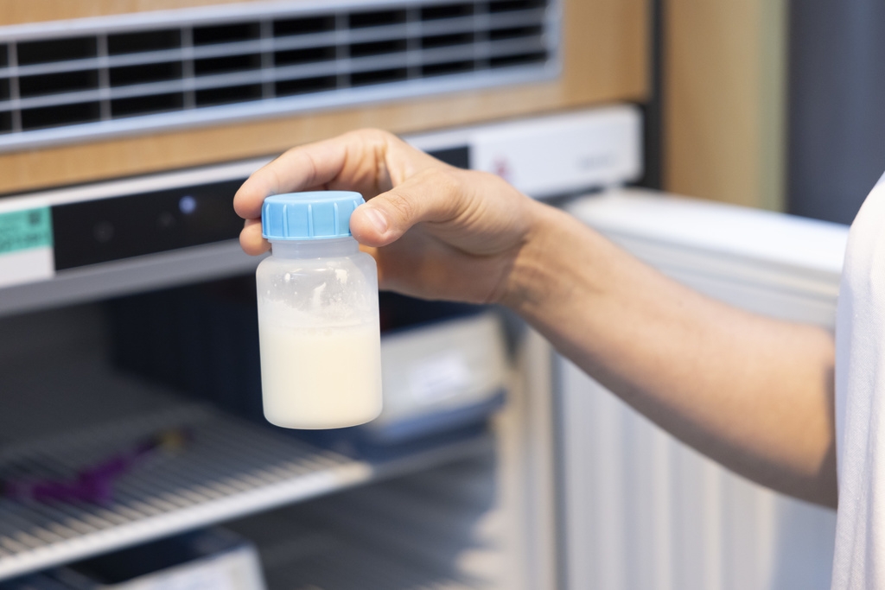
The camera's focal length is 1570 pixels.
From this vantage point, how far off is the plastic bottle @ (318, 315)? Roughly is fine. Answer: 69 cm
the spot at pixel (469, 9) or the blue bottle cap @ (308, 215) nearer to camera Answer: the blue bottle cap @ (308, 215)
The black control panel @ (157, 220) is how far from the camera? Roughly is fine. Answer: 91 cm
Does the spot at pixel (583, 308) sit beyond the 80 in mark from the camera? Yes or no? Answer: no
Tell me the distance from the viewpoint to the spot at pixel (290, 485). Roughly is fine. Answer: 105 cm
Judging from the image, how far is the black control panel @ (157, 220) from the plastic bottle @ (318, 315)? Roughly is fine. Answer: 25 cm
